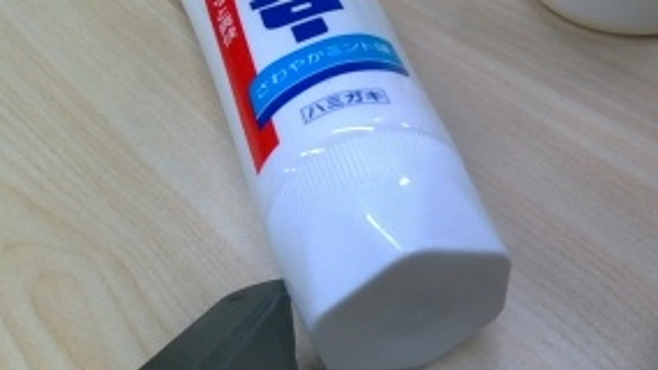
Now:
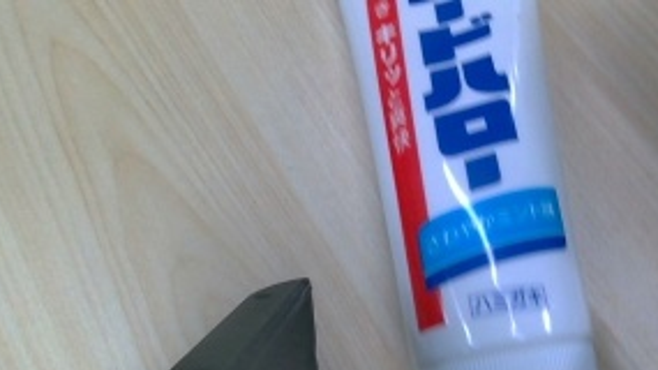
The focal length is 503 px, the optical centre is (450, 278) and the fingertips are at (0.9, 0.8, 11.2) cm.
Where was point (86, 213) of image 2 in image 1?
out of view
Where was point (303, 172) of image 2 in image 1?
[155, 143]
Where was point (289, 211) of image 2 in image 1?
[140, 178]
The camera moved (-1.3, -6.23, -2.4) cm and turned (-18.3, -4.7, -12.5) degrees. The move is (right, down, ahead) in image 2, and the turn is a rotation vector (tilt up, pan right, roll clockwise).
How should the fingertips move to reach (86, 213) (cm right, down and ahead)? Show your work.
In image 1: out of view, so can't triangulate
Depth: about 14.3 cm
Right of the camera: about -10.5 cm
Down from the camera: about -1.9 cm
From the fingertips = (right, down, depth) - fingertips = (-10.5, -1.9, 14.3) - (0.9, 0.8, 11.2) = (-11.4, -2.7, 3.1) cm
Would the fingertips close on that exact spot? no
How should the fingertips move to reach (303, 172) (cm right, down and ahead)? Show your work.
In image 1: (155, 143)
Lens distortion: small
With the camera's turn undone = (155, 143) rotated by (18.3, 4.7, 12.5) degrees = (222, -109)
Disparity in y = -109 - 172 = -281 px
Pixels from centre = -109 - 278 = -387 px
Depth = (focal length * move down - pixels from centre * move ahead) / disparity = (503 * (-6.23) - (-387) * (-2.4)) / (-281) = (-3133.69 - 928.8) / (-281) = -4062.49 / (-281) = 14.5 cm
Right of the camera = (x - centre x) * depth / focal length = (303 - 450) * 14.5 / 503 = -4.2 cm
Down from the camera = (y - centre y) * depth / focal length = (172 - 278) * 14.5 / 503 = -3.1 cm
From the fingertips = (right, down, depth) - fingertips = (-4.2, -3.1, 14.5) - (0.9, 0.8, 11.2) = (-5.1, -3.9, 3.3) cm
Would the fingertips close on that exact spot? no
